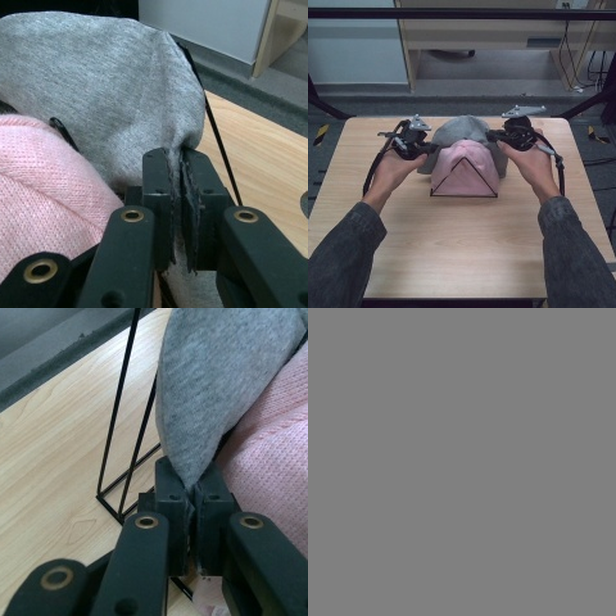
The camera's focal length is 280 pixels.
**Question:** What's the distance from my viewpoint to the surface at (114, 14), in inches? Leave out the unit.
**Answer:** 54.0

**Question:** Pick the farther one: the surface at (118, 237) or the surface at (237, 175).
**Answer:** surface at (237, 175)

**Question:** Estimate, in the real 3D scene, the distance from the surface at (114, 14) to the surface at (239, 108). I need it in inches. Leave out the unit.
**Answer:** 47.2

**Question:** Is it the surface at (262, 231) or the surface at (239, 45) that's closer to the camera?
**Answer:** surface at (262, 231)

